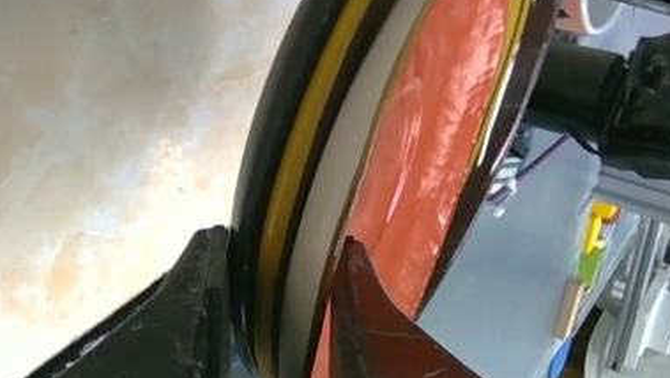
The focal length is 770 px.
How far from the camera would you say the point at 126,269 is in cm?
27.4

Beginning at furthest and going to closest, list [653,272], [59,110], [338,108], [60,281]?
[653,272]
[60,281]
[59,110]
[338,108]

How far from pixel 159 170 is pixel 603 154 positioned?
0.328 m

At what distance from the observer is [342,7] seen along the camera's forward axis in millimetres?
119

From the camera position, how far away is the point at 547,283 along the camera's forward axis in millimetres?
858

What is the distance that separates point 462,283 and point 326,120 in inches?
19.70

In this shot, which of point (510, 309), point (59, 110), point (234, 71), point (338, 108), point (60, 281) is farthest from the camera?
point (510, 309)

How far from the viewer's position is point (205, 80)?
10.92 inches

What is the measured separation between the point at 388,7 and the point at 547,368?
96.8 centimetres

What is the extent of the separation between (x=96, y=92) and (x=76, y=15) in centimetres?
2.6

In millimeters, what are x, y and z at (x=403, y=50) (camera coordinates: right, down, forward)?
(11, -22, 120)

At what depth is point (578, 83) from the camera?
0.506m

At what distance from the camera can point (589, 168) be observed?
84.7 centimetres

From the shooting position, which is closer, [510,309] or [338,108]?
[338,108]

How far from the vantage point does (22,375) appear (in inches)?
9.70

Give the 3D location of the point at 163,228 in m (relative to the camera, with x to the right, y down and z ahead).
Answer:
(-0.065, 0.015, 0.284)

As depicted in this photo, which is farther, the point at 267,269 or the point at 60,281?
the point at 60,281

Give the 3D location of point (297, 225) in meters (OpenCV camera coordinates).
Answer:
(-0.006, 0.006, 0.120)

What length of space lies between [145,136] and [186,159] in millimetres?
26

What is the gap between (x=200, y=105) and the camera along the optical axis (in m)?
0.279

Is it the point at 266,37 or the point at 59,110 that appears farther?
the point at 266,37

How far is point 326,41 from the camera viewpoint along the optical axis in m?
0.119

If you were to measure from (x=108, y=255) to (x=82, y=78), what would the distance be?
0.067 meters
